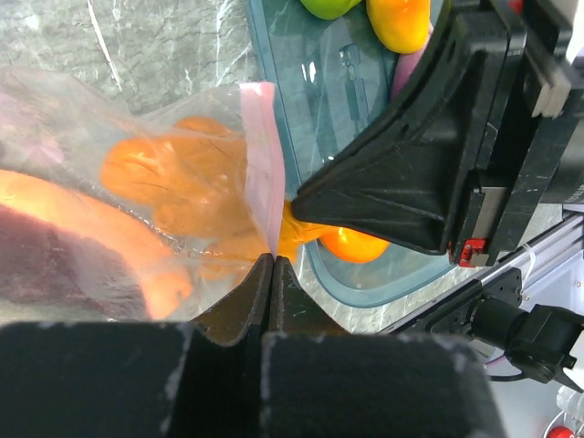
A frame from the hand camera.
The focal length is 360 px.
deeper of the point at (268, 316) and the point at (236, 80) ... The point at (236, 80)
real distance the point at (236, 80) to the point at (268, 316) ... 26.8 cm
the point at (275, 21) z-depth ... 31.4 cm
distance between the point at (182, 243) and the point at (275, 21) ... 20.9 cm
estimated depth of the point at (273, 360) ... 3.2 cm
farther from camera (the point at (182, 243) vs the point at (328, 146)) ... The point at (328, 146)
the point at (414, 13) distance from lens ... 32.3 cm
